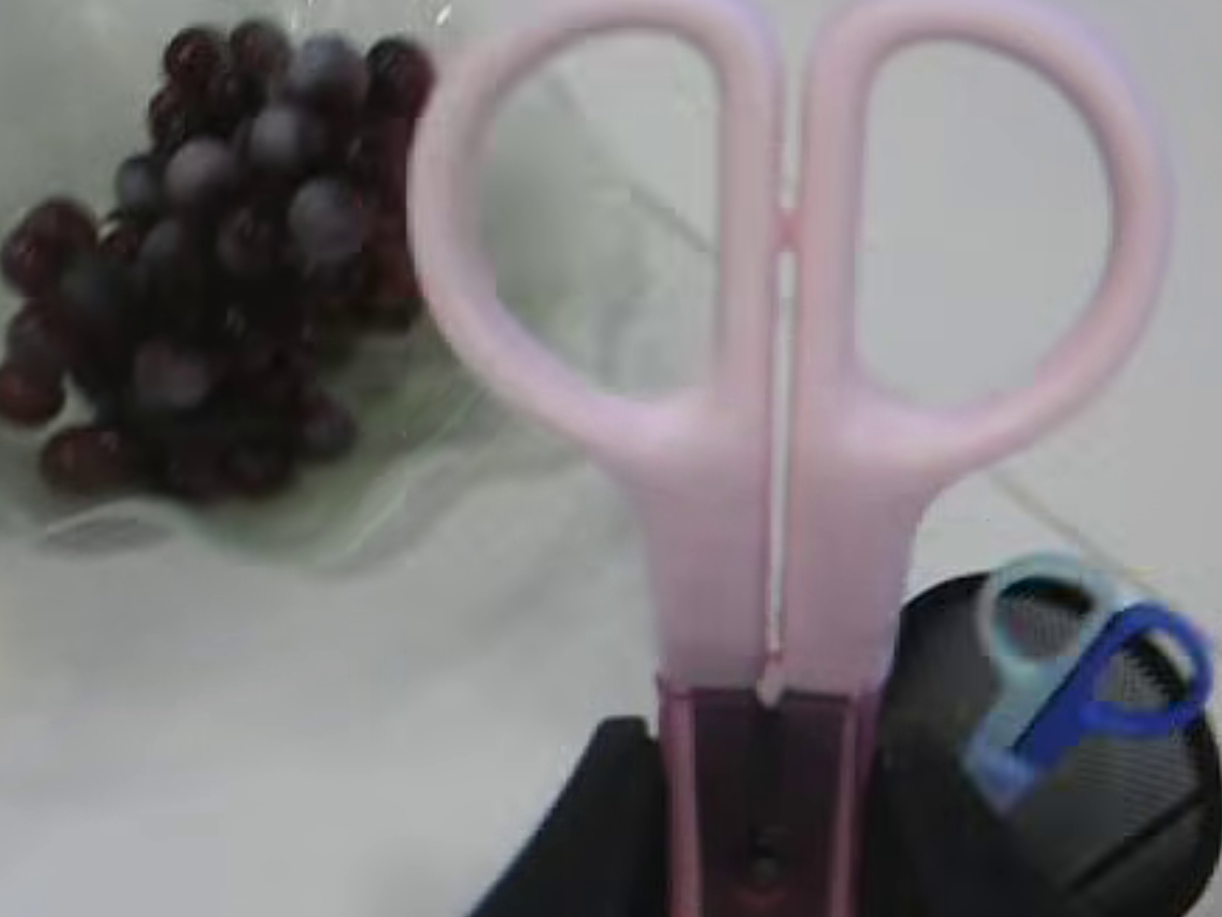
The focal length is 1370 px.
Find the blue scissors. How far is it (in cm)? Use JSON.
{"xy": [1049, 705], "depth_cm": 30.3}
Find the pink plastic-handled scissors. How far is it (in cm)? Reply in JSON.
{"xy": [769, 674], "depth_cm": 10.9}
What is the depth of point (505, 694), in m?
0.38
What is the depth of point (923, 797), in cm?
10.1
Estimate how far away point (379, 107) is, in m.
0.36
